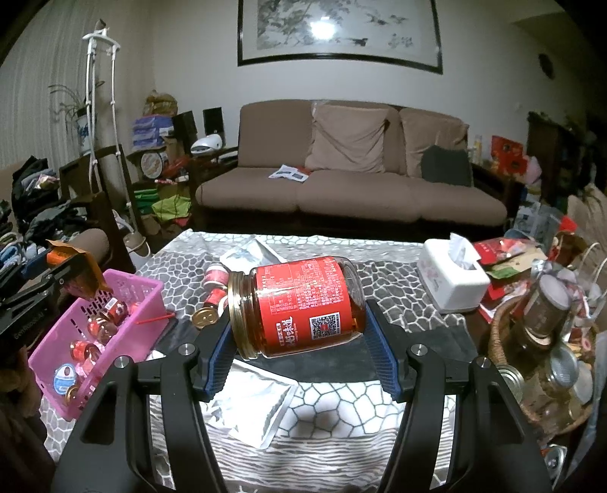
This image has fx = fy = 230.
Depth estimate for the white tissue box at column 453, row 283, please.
Roughly 0.379 m.
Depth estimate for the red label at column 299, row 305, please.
Roughly 0.098 m.
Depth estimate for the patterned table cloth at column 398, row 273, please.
Roughly 0.551 m.
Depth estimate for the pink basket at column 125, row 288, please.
Roughly 0.414 m.
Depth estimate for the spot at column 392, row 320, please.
Roughly 0.421 m.
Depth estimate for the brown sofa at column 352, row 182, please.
Roughly 1.271 m.
